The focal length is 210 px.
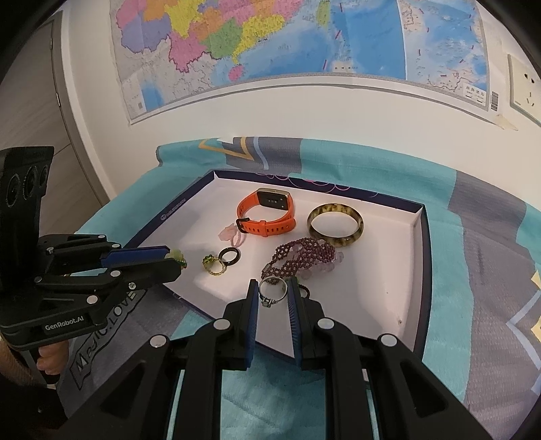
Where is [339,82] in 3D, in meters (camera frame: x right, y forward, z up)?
(0.097, 0.226, 0.217)

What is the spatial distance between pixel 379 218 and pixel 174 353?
0.23m

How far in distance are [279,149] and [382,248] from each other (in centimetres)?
23.7

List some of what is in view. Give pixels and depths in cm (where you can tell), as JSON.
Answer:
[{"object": "purple bead bracelet", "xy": [299, 259]}, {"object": "silver ring", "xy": [272, 291]}, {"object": "shallow white tray", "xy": [379, 291], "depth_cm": 15.5}, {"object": "map", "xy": [287, 44]}, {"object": "green bead ring", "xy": [213, 266]}, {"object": "mottled bangle", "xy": [335, 224]}]

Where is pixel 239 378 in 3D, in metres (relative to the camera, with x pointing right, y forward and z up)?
(-0.023, 0.122, -0.105)

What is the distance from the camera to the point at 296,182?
0.25 meters

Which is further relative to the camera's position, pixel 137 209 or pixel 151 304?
pixel 137 209

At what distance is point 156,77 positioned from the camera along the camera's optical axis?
0.35m

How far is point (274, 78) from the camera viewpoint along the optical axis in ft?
0.87

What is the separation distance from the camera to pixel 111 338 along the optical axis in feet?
0.48

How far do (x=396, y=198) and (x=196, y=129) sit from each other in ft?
1.42

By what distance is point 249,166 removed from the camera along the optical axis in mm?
389

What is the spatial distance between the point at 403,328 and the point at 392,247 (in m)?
0.09

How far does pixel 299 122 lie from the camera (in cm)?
30.3

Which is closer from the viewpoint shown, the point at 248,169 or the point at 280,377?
the point at 280,377

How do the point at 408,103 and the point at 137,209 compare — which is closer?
the point at 408,103

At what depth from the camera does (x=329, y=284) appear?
169 millimetres

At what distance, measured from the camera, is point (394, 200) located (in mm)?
197
